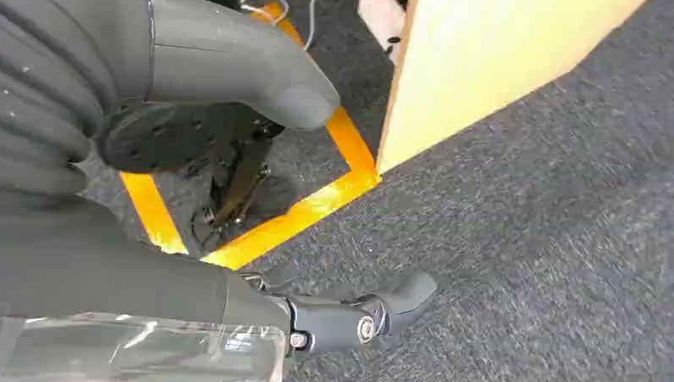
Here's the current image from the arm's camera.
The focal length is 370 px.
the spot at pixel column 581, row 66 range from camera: 978 millimetres
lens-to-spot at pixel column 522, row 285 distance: 806 millimetres
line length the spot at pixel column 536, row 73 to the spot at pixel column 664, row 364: 674 millimetres
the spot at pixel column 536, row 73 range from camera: 814 millimetres
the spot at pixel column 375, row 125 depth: 917 millimetres
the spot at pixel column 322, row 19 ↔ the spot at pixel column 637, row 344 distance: 1075 millimetres
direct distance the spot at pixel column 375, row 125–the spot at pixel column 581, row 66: 593 millimetres
